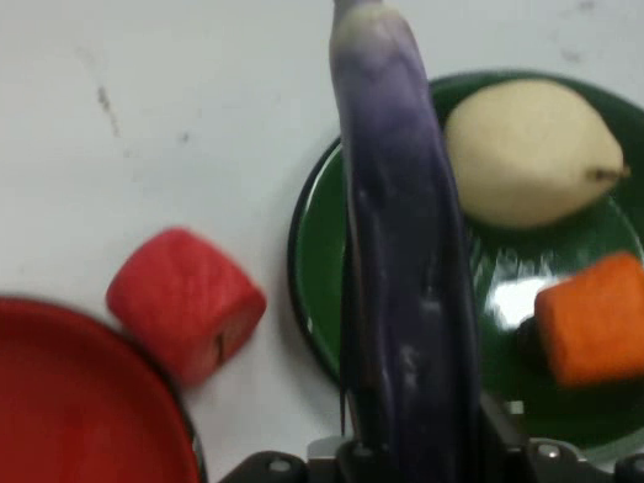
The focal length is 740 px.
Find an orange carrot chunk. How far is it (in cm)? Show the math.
Location: (602, 320)
Edge pixels: (589, 268), (617, 379)
Apparent size = √((617 - 589)² + (379 - 268)²) = 114 px
Actual size ≈ 5.2 cm
Distance = focal length × actual size / apparent size = 740 × 5.2 / 114 = 33.8 cm
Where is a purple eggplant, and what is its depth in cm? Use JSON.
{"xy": [411, 382], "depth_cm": 16.1}
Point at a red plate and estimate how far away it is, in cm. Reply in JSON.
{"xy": [52, 458], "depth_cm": 38.2}
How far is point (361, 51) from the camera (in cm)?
17.1
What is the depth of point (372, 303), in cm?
16.5
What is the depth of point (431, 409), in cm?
16.0
